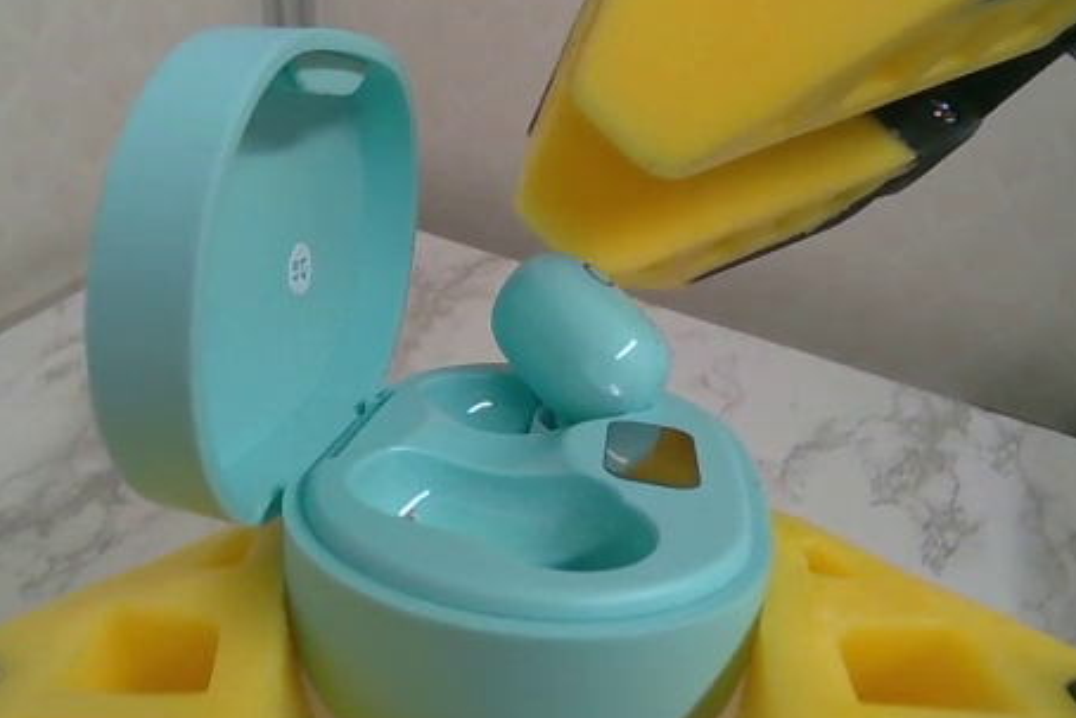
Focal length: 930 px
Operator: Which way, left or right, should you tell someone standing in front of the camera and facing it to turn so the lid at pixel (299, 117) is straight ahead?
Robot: Right.
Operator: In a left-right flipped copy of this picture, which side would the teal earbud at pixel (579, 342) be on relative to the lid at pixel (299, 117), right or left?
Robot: Left.
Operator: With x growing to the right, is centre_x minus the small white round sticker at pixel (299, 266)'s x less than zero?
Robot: No.
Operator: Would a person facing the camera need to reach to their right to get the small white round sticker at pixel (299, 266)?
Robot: Yes.
